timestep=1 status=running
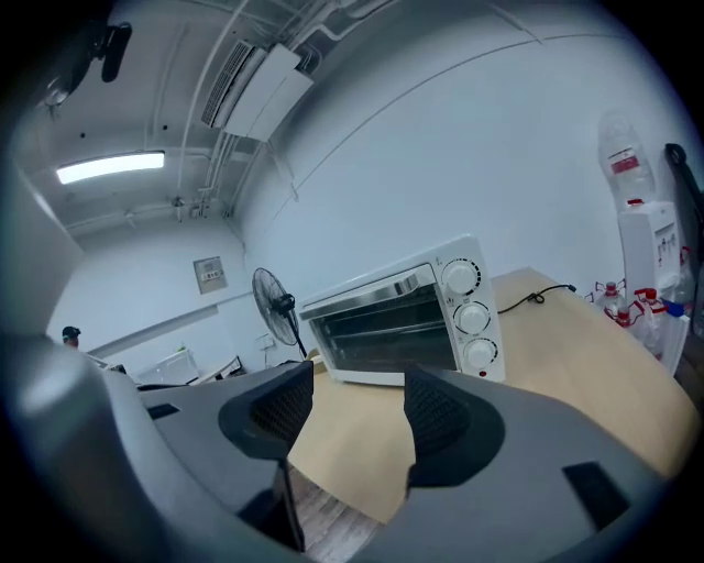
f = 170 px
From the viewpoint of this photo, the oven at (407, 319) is 0.31 metres away.
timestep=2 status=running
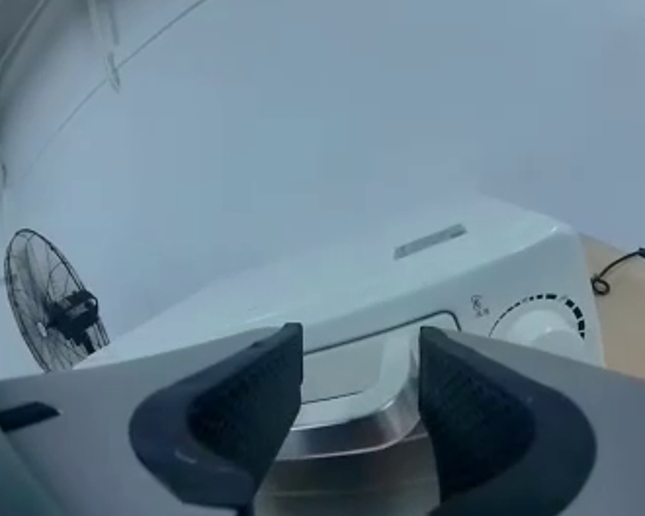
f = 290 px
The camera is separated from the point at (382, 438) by 0.12 metres.
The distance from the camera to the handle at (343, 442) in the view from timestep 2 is 0.12 metres.
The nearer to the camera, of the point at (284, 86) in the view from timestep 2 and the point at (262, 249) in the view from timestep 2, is the point at (284, 86) in the view from timestep 2.
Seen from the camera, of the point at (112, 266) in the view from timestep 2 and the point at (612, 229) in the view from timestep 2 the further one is the point at (112, 266) in the view from timestep 2.
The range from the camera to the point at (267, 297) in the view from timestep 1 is 1.44 metres.
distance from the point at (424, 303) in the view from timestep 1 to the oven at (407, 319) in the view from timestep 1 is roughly 0.05 metres
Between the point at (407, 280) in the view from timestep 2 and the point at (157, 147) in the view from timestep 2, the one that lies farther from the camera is the point at (157, 147) in the view from timestep 2.
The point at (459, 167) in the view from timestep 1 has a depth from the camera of 0.77 metres.
